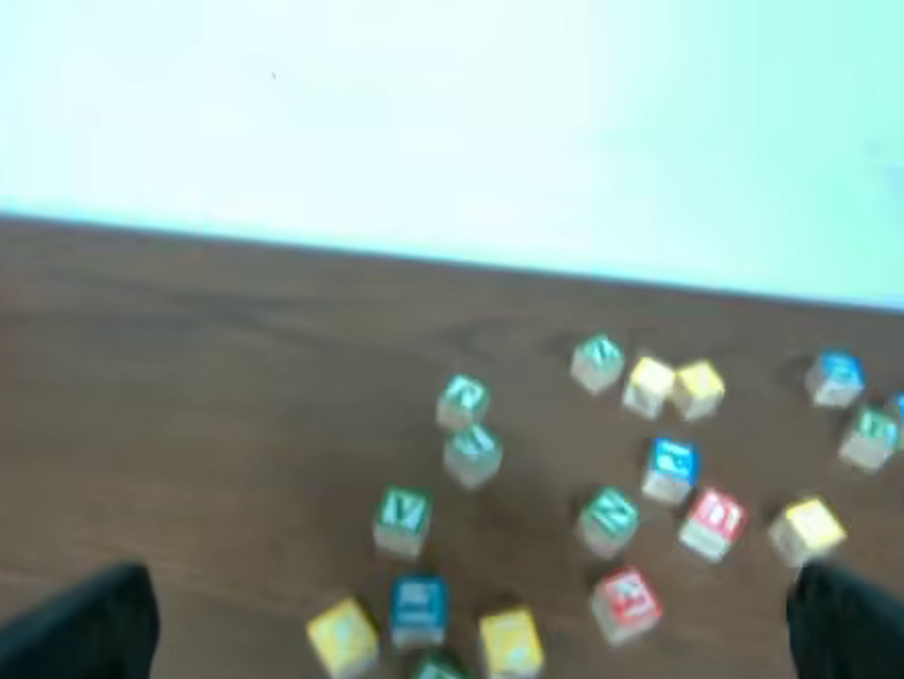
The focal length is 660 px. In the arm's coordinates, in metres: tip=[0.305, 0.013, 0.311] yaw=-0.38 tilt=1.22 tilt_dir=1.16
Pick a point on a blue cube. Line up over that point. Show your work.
Blue cube: pixel (418, 596)
Spot straight below the gripper: below the picture
Gap right in the picture ≈ -0.005 m
Gap up in the picture ≈ 0.128 m
Picture right, in the arm's axes = (cos(yaw), sin(yaw)) = (cos(-0.38), sin(-0.38)) = (0.929, -0.371)
Picture up, in the arm's axes = (-sin(yaw), cos(yaw)) = (0.371, 0.929)
Move = gap right × picture right + gap up × picture up = -0.005 × (0.929, -0.371) + 0.128 × (0.371, 0.929) = (0.043, 0.121) m
Goal = tip + move = (0.305, 0.013) + (0.043, 0.121) = (0.348, 0.134) m
Distance to move = √(0.043² + 0.121²) = 0.128 m
Lined up already (within 0.02 m)? 0.128 ≥ 0.02, so no
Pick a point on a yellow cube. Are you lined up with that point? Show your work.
Yellow cube: pixel (509, 637)
Spot straight below the gripper: below the picture
Gap right in the picture ≈ 0.049 m
Gap up in the picture ≈ 0.107 m
Picture right, in the arm's axes = (cos(yaw), sin(yaw)) = (cos(-0.38), sin(-0.38)) = (0.929, -0.371)
Picture up, in the arm's axes = (-sin(yaw), cos(yaw)) = (0.371, 0.929)
Move = gap right × picture right + gap up × picture up = 0.049 × (0.929, -0.371) + 0.107 × (0.371, 0.929) = (0.085, 0.081) m
Goal = tip + move = (0.305, 0.013) + (0.085, 0.081) = (0.390, 0.094) m
Distance to move = √(0.085² + 0.081²) = 0.117 m
Lined up (within 0.02 m)? 0.117 ≥ 0.02, so no
